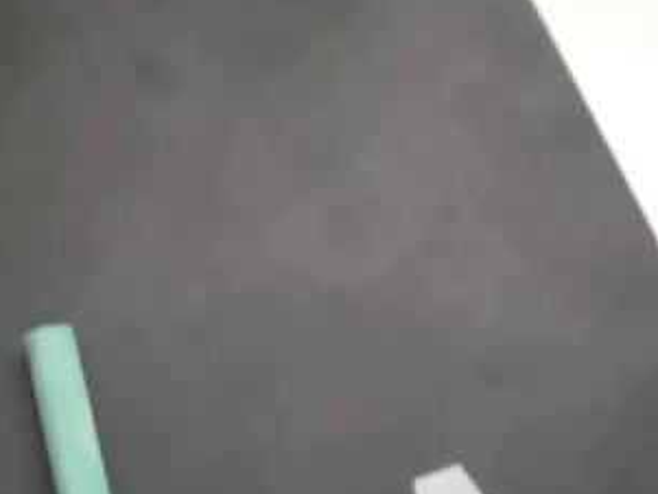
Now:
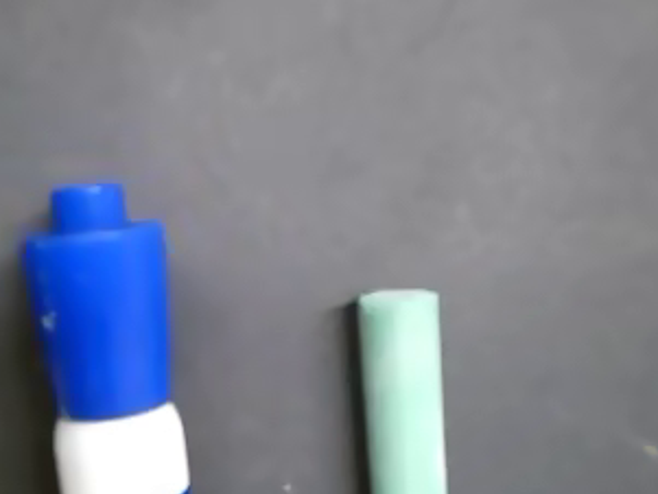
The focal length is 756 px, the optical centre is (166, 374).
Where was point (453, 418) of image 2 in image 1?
[115, 418]
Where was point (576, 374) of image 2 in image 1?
[194, 377]
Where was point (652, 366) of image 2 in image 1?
[246, 364]
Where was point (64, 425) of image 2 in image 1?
out of view
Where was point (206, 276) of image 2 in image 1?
out of view
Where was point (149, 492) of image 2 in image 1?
out of view
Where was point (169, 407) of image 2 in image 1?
out of view
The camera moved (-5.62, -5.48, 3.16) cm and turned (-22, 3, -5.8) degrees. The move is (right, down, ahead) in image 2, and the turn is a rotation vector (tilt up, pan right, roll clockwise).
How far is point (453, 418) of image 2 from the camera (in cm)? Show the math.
In image 1: (115, 418)
Lens distortion: small
With the camera's turn undone = (115, 418) rotated by (22, -3, 5.8) degrees = (82, 110)
Shift in x = 82 − 453 = -371 px
Pixels from centre = 82 − 166 = -84 px
Depth = (focal length × move right − pixels from centre × move ahead) / shift = (756 × (-5.62) − (-84) × 3.16) / (-371) = (-4248.72 − (-265.44)) / (-371) = -3983.28 / (-371) = 10.7 cm
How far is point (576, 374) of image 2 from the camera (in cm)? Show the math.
In image 1: (194, 377)
Lens distortion: small
With the camera's turn undone = (194, 377) rotated by (22, -3, 5.8) degrees = (170, 74)
Shift in x = 170 − 576 = -406 px
Pixels from centre = 170 − 166 = 4 px
Depth = (focal length × move right − pixels from centre × move ahead) / shift = (756 × (-5.62) − 4 × 3.16) / (-406) = (-4248.72 − 12.64) / (-406) = -4261.36 / (-406) = 10.5 cm
